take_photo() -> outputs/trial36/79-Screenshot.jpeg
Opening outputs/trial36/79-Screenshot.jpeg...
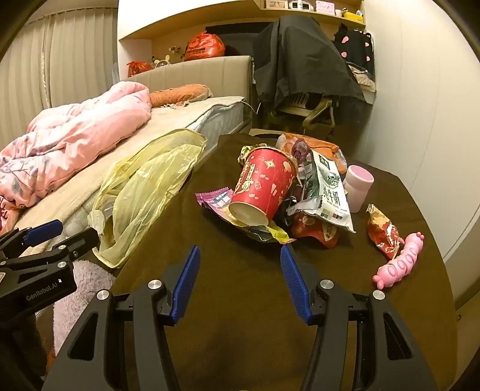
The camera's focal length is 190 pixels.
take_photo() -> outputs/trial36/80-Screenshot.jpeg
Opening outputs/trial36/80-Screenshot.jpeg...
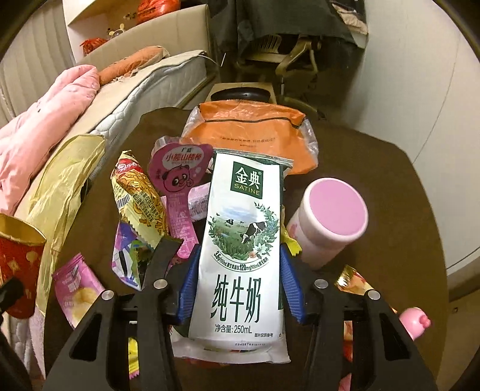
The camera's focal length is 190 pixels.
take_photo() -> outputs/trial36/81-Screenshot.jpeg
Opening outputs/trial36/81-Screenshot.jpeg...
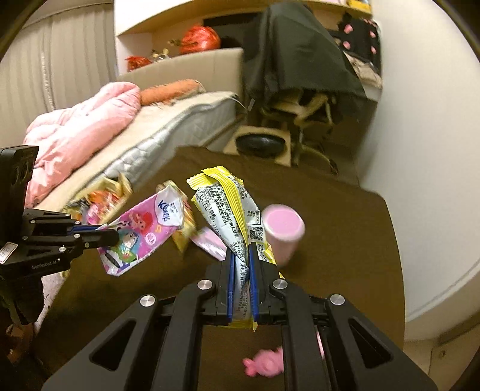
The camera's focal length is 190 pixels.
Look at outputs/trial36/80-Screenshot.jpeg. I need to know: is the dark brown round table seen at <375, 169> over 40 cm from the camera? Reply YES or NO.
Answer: NO
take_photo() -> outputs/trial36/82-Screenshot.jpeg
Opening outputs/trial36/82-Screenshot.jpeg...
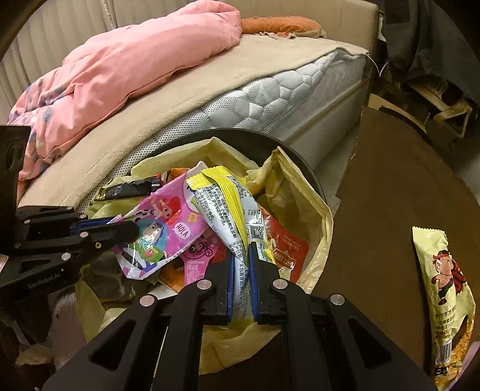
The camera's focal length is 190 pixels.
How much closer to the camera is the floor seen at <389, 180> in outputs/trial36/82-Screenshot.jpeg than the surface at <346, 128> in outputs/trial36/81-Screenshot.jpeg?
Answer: 119.9 cm
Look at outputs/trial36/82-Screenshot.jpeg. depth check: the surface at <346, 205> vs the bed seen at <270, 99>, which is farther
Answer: the bed seen at <270, 99>
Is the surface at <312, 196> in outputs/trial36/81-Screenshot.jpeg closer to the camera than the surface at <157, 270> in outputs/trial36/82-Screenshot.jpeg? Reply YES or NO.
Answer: NO
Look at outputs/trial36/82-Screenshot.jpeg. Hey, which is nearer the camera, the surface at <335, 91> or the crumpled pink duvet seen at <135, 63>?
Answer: the crumpled pink duvet seen at <135, 63>
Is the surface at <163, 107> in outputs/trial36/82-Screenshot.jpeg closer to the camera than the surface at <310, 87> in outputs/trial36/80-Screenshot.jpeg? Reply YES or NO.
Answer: YES
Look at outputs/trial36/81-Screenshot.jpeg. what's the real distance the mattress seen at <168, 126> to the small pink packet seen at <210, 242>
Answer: 55.5 cm
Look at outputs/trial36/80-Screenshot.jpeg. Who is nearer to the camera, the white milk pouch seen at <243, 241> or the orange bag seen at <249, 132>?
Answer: the white milk pouch
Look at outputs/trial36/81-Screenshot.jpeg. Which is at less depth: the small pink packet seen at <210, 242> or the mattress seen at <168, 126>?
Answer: the small pink packet
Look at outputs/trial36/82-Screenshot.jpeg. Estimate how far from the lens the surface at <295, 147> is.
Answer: 48.2 cm
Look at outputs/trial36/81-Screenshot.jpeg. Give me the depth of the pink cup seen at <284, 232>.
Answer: 20.5 cm
